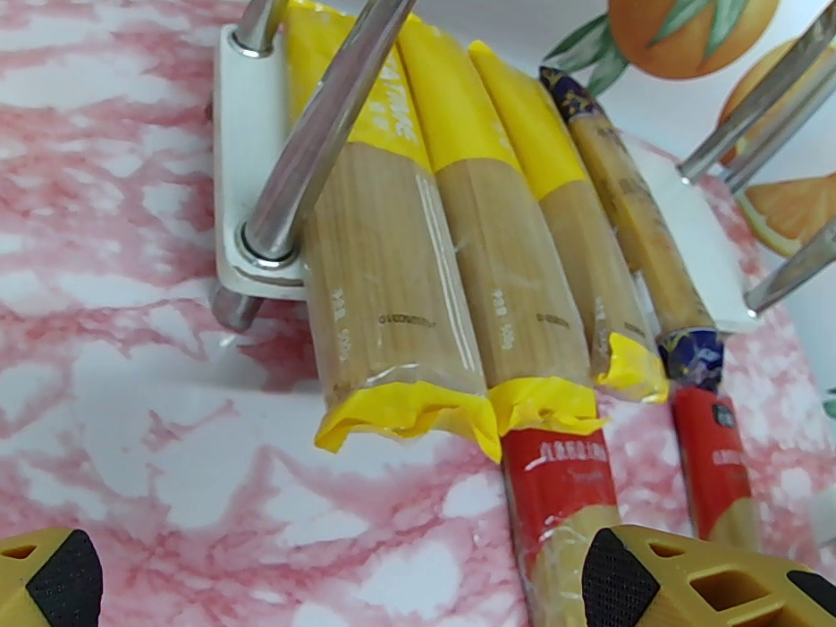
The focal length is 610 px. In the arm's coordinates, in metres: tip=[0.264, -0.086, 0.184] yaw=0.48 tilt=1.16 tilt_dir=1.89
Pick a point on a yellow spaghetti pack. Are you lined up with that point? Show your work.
Yellow spaghetti pack: pixel (396, 349)
Spot straight below the gripper: (162, 613)
Gap right in the image ≈ 0.066 m
Gap up in the image ≈ 0.096 m
Image right, in the arm's axes = (cos(yaw), sin(yaw)) = (cos(0.48), sin(0.48)) = (0.887, 0.462)
Image up, in the arm's axes = (-sin(yaw), cos(yaw)) = (-0.462, 0.887)
Move = gap right × image right + gap up × image up = 0.066 × (0.887, 0.462) + 0.096 × (-0.462, 0.887) = (0.014, 0.116) m
New position = tip + move = (0.264, -0.086) + (0.014, 0.116) = (0.278, 0.030) m
Distance to move = √(0.014² + 0.116²) = 0.117 m
Lined up (within 0.02 m)? 0.117 ≥ 0.02, so no
